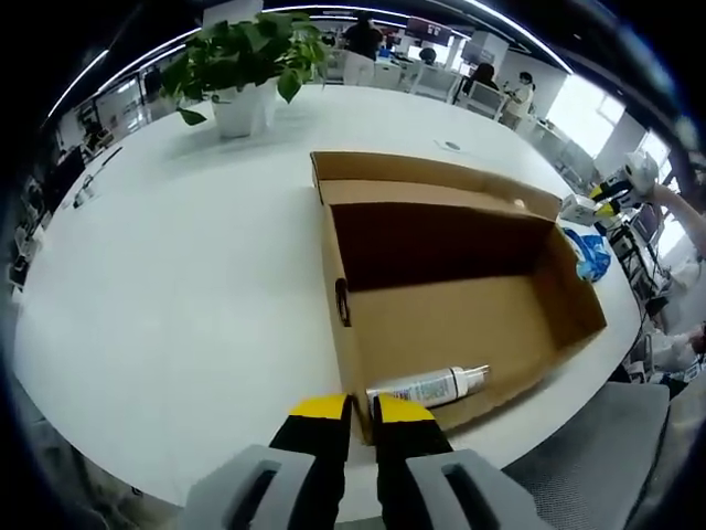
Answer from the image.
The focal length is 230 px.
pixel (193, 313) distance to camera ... 18.9 centimetres
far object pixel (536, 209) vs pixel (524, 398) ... pixel (536, 209)
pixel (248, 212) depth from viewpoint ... 26.3 centimetres
